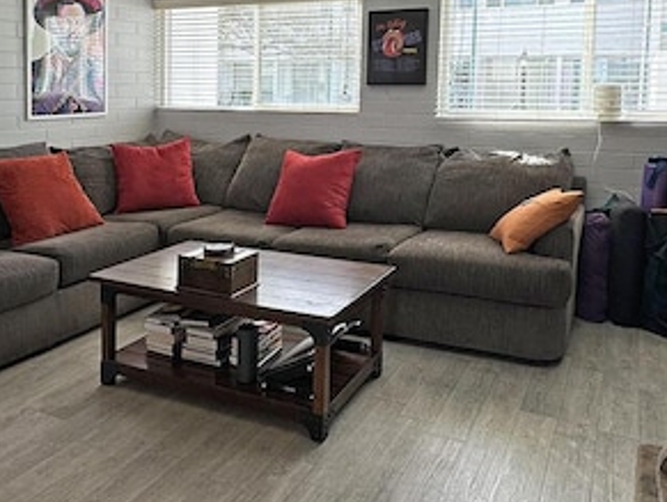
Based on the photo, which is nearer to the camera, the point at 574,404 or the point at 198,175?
the point at 574,404

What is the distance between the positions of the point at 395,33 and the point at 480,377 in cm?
240

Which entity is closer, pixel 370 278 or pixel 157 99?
pixel 370 278

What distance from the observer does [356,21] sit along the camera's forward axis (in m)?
4.47

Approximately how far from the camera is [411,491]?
223 cm

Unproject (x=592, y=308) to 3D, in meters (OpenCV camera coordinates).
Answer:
(1.48, 0.31, 3.69)

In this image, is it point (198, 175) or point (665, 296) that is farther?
point (198, 175)

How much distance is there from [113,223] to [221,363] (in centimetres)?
152

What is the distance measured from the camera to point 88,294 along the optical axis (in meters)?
3.52

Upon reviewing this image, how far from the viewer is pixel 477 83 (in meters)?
4.12

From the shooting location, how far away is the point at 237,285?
8.73 feet

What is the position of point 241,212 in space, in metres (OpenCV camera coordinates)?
(-0.60, -0.29, 4.48)

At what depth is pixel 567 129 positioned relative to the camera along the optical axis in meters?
3.87

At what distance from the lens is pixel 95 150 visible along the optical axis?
174 inches

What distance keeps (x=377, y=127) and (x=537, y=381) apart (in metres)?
2.19

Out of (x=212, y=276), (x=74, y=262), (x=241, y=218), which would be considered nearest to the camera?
(x=212, y=276)

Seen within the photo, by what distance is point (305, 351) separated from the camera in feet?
9.16

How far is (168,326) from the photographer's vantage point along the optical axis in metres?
3.00

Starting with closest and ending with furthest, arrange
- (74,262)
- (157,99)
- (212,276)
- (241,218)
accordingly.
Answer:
(212,276) → (74,262) → (241,218) → (157,99)

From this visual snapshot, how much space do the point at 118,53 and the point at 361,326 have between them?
3080 millimetres

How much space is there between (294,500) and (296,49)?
11.3ft

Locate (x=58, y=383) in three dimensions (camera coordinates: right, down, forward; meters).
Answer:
(-1.17, 0.55, 3.02)

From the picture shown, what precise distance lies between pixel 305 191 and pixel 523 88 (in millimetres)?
1524
